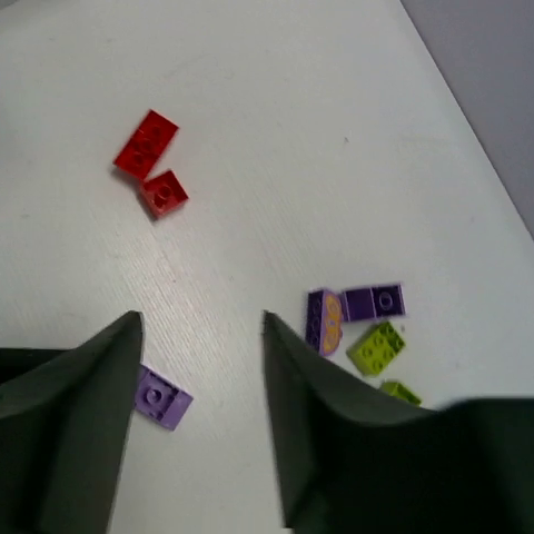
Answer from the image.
After turning this image a quarter turn clockwise, is the yellow lego seen at (381, 344) above or below the red lego seen at (138, 156)? Answer: below
Cropping steadily from the left border, which object starts losing pixels first: the red lego seen at (138, 156) or the yellow lego seen at (381, 344)? Answer: the red lego
